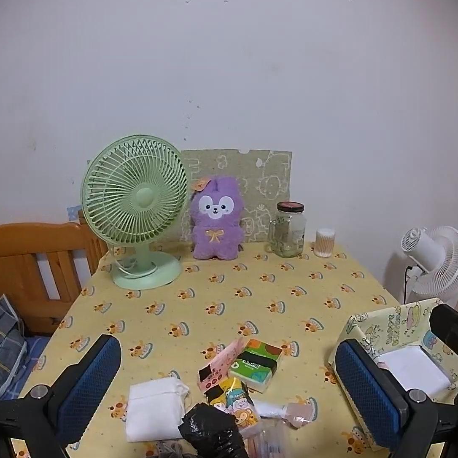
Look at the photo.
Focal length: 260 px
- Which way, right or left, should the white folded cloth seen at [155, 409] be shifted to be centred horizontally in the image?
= right
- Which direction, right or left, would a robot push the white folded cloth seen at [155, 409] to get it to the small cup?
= right
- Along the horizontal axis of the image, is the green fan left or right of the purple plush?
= left
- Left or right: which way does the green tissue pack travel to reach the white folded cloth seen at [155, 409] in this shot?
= left
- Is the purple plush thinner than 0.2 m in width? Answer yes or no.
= Yes.
